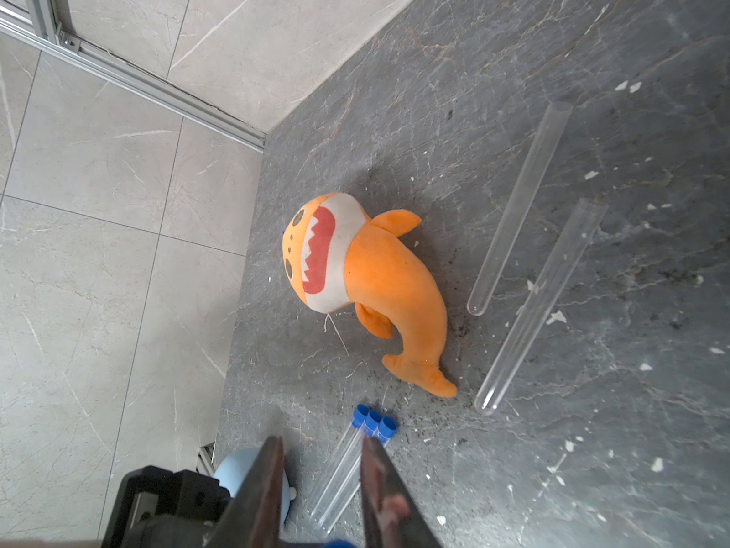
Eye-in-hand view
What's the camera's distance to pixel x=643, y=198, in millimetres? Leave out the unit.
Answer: 201
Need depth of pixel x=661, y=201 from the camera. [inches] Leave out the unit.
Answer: 8
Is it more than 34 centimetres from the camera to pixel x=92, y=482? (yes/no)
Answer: yes
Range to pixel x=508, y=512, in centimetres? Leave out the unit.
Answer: 22
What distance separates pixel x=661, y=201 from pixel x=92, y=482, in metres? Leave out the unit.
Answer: 0.86
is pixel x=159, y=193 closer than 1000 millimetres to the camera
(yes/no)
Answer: yes
